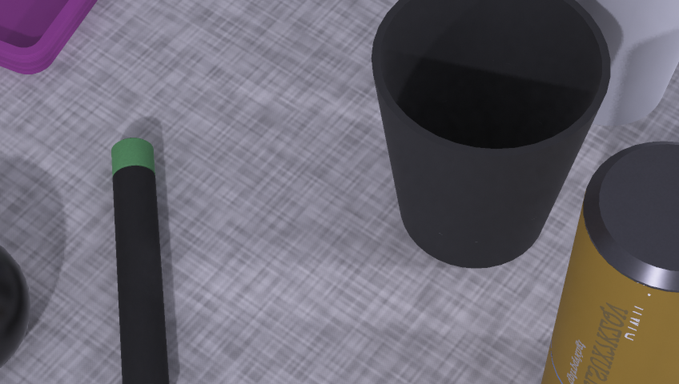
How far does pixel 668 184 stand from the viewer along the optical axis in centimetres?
44.9

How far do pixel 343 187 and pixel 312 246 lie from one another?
3.0 centimetres

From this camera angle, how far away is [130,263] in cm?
57.2

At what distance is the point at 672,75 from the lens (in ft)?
2.107

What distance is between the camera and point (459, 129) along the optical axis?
0.608m

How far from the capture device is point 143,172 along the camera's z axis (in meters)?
0.596

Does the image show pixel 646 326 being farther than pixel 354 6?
No

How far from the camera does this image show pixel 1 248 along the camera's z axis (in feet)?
1.794

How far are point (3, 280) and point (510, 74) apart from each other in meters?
0.205

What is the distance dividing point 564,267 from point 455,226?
0.185 ft

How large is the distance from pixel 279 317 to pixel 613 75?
161 mm

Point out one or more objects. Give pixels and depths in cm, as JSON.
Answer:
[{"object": "cup", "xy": [489, 103], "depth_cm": 59.8}]

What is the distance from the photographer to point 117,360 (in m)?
0.567

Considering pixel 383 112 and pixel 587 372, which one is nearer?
pixel 587 372

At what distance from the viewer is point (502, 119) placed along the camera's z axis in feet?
1.974

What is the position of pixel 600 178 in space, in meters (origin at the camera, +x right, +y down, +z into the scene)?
(0.078, -0.004, 0.451)

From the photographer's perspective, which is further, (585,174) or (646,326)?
(585,174)

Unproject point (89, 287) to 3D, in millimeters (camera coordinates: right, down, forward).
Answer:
(-97, 37, 585)
